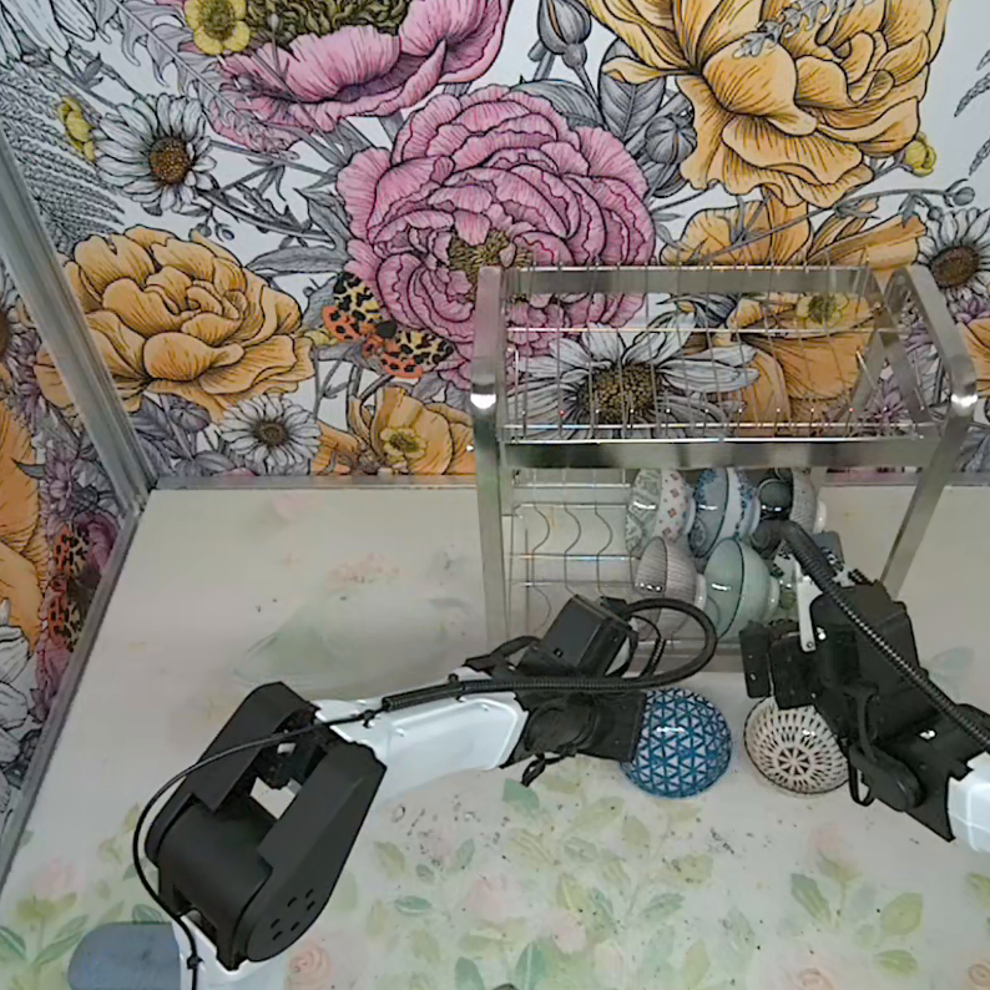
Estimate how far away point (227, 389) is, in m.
1.148
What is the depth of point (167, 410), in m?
1.174
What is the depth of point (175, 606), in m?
1.096
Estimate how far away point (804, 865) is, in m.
0.918
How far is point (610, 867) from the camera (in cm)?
90.6
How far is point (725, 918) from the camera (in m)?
0.879
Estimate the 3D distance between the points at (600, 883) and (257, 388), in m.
0.704
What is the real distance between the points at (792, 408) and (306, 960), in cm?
83.0
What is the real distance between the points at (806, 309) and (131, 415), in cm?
82.2
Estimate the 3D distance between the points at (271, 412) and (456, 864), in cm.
60.7
